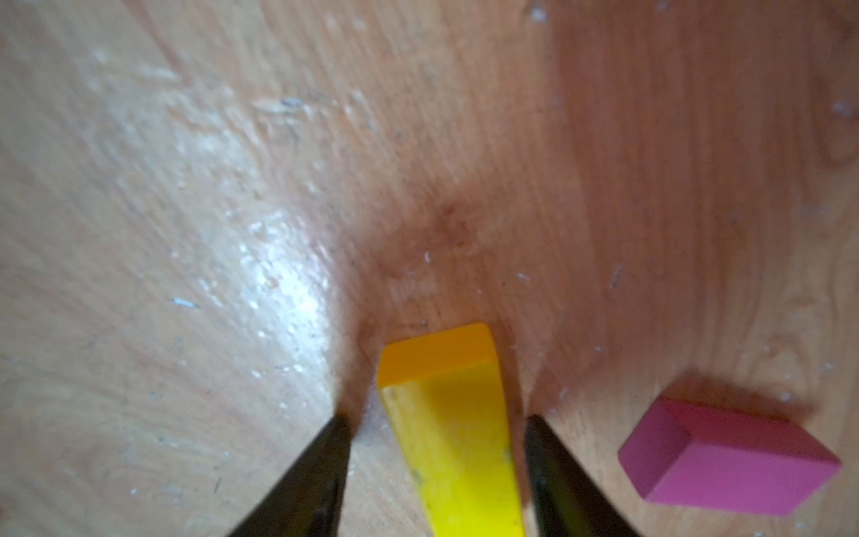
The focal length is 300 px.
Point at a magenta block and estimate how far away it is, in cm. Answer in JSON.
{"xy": [708, 457], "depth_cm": 9.0}
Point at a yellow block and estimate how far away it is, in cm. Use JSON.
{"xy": [440, 375], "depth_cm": 7.2}
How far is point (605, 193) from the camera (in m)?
0.07
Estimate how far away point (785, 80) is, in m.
0.06
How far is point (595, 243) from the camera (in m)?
0.08
